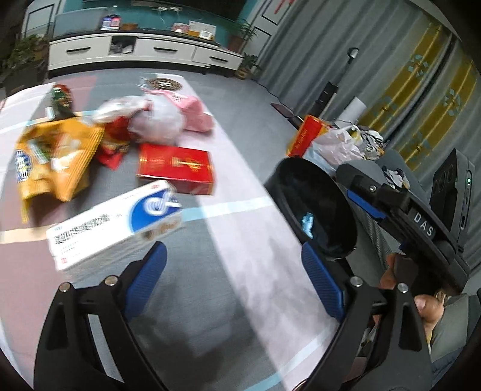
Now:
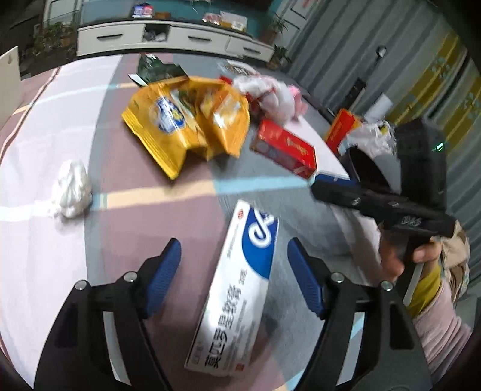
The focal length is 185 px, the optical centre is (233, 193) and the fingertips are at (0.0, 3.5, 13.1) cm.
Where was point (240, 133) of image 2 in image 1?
[74, 175]
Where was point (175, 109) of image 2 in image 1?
[25, 160]
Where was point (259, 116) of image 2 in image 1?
[137, 140]
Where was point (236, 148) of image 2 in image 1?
[69, 192]
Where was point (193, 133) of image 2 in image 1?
[33, 182]
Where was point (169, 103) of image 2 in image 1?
[21, 156]
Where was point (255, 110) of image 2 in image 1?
[131, 134]
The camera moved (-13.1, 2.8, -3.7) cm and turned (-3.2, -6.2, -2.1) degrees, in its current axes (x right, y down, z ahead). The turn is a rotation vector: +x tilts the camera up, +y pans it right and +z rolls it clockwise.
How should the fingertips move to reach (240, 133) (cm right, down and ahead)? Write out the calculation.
Match in image 1: (74, 175)
Lens distortion: too large to triangulate
Depth by eye: about 16.4 cm
Right of the camera: about 0.6 cm
Down from the camera: about -5.5 cm
Offset = (right, down, depth) - fingertips = (0.6, -5.5, 16.4) - (0.0, 3.5, 13.1) = (0.6, -9.0, 3.3) cm
Between the fingers? no
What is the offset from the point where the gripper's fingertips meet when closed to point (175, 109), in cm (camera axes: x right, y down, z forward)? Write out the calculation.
Match in image 1: (25, 160)
Lens distortion: too large to triangulate
Depth by eye: about 13.5 cm
Right of the camera: about -4.7 cm
Down from the camera: about -6.9 cm
Offset = (right, down, depth) - fingertips = (-4.7, -6.9, 13.5) - (0.0, 3.5, 13.1) = (-4.7, -10.4, 0.4) cm
Between the fingers? no
